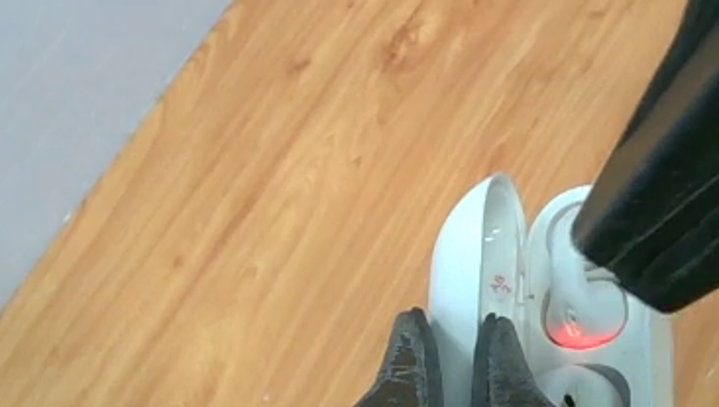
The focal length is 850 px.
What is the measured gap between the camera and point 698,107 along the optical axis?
0.074m

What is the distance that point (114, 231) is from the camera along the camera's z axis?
56.2 centimetres

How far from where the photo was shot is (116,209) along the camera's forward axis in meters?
0.571

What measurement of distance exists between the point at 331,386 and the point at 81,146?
243 millimetres

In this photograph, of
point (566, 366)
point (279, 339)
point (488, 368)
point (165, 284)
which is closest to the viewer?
point (488, 368)

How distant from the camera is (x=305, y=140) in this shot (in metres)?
0.541

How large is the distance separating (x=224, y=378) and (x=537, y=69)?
9.92 inches

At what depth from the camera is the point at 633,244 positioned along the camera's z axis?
0.086 meters

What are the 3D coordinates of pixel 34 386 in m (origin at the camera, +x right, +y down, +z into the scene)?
(-0.189, 0.108, 0.524)

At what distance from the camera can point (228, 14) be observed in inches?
24.61

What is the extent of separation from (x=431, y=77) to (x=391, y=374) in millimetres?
430

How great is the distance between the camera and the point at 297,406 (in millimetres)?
450

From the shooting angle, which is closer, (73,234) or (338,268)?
(338,268)

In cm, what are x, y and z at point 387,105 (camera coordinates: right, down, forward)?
(1.9, -6.0, 53.1)

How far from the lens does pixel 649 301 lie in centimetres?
9.0

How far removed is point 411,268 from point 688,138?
39.2cm

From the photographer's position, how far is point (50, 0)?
527 mm

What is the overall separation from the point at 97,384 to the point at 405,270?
0.628ft

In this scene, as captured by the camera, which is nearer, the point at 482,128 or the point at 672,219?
the point at 672,219

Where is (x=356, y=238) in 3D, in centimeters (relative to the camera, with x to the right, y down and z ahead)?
(0.0, 2.1, 49.0)

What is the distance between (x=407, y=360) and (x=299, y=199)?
0.404m

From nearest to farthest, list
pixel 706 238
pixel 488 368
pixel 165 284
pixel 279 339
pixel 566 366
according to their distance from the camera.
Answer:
pixel 706 238
pixel 488 368
pixel 566 366
pixel 279 339
pixel 165 284
